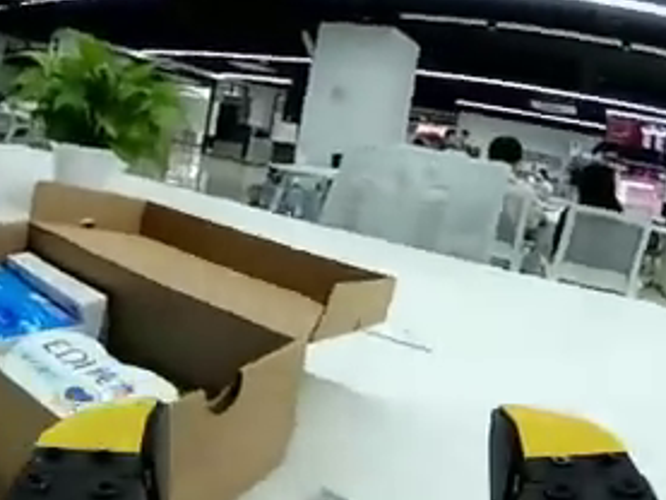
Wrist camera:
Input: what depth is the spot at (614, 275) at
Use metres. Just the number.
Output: 2.30
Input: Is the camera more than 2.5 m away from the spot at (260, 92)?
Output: yes
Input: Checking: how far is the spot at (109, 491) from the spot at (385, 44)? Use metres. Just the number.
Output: 5.27
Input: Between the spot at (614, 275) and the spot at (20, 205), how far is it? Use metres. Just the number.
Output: 2.51
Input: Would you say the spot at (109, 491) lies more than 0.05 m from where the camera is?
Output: yes
